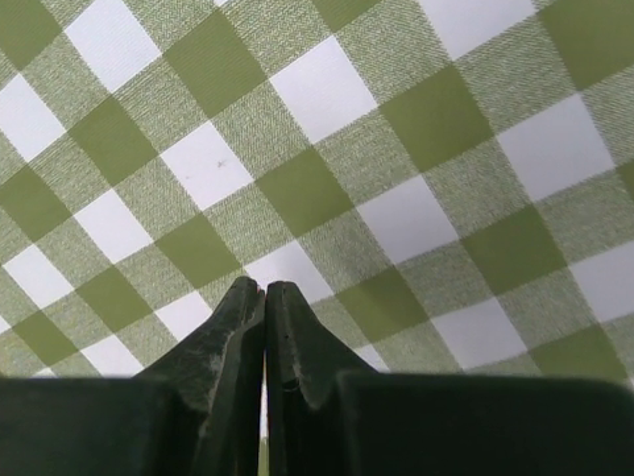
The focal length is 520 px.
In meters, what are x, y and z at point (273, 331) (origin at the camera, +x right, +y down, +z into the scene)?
(-0.009, 0.018, 0.101)

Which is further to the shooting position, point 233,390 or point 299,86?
point 299,86

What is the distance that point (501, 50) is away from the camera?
144 mm

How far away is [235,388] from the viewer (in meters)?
0.070

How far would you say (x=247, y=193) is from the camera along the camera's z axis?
0.581 ft

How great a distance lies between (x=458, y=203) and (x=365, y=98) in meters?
0.045

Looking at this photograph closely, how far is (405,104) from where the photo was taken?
155mm

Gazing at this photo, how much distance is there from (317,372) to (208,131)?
0.111 m

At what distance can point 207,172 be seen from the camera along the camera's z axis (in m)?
0.176

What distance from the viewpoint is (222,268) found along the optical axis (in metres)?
0.194

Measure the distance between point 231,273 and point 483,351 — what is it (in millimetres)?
97

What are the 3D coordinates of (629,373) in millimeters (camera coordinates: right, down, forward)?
(109, 47, 190)

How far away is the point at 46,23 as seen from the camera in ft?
0.515

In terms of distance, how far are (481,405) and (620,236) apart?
15.7 centimetres

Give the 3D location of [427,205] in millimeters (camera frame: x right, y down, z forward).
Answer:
(35, -11, 170)

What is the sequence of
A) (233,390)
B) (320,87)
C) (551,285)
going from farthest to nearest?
(551,285) → (320,87) → (233,390)

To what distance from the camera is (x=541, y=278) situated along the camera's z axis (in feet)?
0.580

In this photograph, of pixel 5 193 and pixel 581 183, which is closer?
pixel 581 183

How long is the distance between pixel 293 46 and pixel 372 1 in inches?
1.01

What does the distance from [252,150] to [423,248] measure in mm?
66

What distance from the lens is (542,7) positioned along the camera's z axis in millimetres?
138

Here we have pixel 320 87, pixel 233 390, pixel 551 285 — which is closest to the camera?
pixel 233 390

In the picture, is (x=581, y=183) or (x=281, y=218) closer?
(x=581, y=183)
